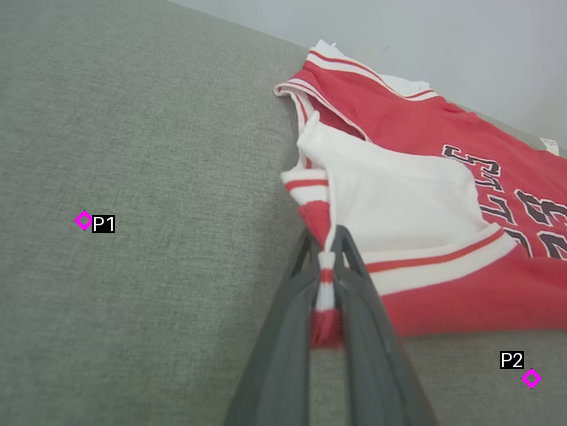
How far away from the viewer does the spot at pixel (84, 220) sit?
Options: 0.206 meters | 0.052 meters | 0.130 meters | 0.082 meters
0.130 meters
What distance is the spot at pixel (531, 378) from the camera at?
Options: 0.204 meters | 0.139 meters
0.139 meters
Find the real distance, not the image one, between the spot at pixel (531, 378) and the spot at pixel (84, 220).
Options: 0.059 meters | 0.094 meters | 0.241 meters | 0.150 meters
0.241 meters
